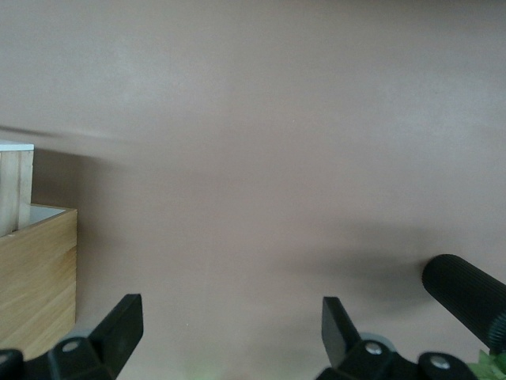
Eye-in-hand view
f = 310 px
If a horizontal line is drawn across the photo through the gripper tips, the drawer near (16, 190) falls above it.
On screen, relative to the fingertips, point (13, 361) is lower.
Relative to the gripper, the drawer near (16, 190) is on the left.
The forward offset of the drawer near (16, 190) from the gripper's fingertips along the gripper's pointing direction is 11.5 in.
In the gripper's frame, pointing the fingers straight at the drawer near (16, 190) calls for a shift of 13.3 in to the left and 1.1 in up.
